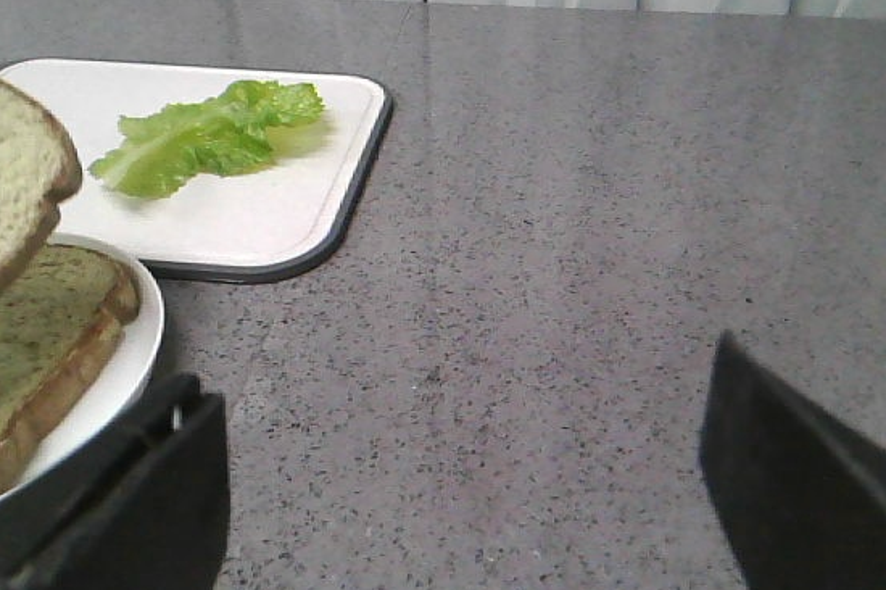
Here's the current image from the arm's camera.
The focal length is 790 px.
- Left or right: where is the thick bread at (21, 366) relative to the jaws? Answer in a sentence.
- To reach the thick bread at (21, 366), the hand has to go left.
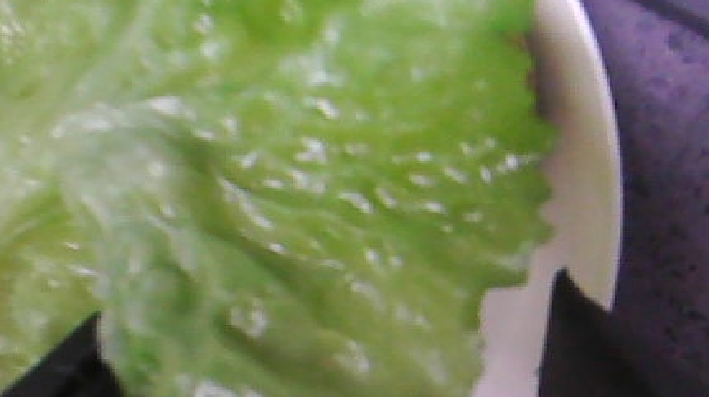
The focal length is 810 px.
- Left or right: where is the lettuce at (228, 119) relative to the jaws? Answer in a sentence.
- To reach the lettuce at (228, 119), the hand has to go left.
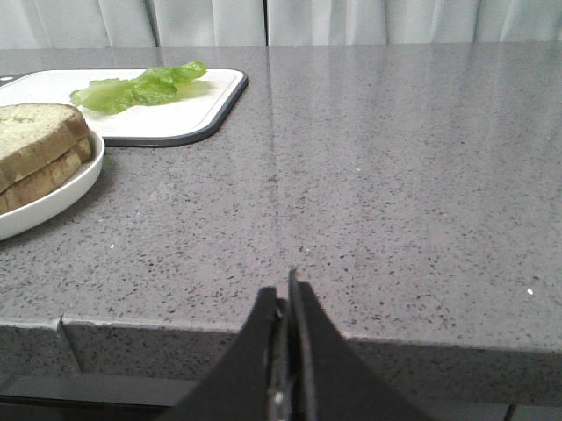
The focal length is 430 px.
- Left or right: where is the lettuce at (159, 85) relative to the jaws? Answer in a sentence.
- To reach the lettuce at (159, 85), the hand has to go left.
